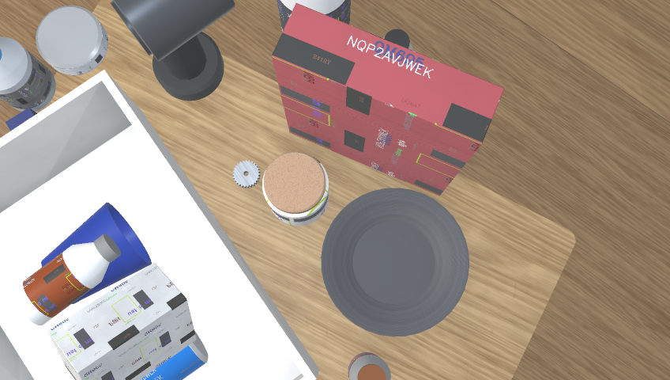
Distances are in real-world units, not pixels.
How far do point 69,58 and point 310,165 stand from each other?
1.151 feet

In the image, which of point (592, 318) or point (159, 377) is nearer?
point (159, 377)

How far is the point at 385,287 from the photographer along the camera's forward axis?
0.98 m

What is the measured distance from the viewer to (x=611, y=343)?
97.6 cm

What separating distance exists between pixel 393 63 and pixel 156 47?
0.23 m

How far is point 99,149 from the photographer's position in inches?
39.94

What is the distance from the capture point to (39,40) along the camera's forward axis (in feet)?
3.30

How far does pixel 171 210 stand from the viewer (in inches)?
39.41

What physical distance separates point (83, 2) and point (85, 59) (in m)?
0.10

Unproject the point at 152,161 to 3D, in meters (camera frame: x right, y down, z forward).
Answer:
(-0.233, -0.036, 1.012)

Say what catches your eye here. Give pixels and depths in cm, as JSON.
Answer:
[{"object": "plate", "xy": [395, 262], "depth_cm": 98.9}, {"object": "can", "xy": [72, 39], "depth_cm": 100.5}]

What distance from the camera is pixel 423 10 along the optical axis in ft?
3.44

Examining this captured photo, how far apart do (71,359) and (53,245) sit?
9.82 inches

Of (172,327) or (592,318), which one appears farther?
(592,318)

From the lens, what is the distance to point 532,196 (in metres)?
1.01

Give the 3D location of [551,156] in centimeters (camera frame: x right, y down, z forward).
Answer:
(27.7, -4.3, 101.6)

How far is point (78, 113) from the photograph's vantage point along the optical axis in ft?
2.93

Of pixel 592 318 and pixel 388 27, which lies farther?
pixel 388 27
